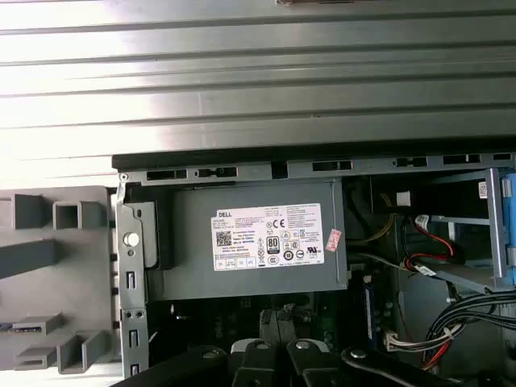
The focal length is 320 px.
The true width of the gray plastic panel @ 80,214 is 0.029 metres.
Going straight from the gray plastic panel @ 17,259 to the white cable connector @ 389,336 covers 0.391 metres.
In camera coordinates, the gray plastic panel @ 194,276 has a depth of 0.222 metres.
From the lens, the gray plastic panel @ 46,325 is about 0.346 metres away.
